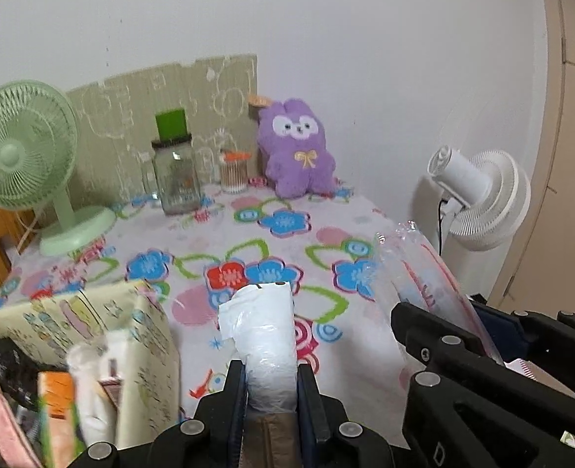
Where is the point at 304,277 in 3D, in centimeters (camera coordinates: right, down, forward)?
(2.1, 5.3, 36.4)

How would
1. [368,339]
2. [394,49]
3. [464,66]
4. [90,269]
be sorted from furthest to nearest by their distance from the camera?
[464,66] > [394,49] > [90,269] > [368,339]

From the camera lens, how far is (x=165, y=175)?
0.49m

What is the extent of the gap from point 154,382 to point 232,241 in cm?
29.1

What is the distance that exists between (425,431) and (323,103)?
27.39 inches

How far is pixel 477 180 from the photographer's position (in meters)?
0.64

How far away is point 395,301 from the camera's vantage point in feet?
0.48

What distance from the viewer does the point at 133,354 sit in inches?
5.87

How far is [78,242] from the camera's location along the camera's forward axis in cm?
45.0

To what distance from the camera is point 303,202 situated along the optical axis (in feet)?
1.83

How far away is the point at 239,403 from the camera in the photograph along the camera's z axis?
8.3 cm

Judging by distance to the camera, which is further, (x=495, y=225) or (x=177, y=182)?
(x=495, y=225)

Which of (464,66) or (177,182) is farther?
(464,66)

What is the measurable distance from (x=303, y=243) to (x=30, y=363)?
0.37 metres

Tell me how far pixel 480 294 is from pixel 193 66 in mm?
1485

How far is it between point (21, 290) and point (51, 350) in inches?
10.74

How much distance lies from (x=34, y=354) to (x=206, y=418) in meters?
0.25

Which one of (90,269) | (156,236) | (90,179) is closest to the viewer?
(90,269)

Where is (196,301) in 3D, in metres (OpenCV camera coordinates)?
(-0.104, 0.075, 0.329)

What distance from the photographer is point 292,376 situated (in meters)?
0.10

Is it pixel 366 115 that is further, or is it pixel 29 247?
pixel 366 115

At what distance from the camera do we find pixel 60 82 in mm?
443

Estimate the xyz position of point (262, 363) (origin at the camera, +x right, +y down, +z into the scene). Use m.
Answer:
(-0.009, 0.048, 0.106)
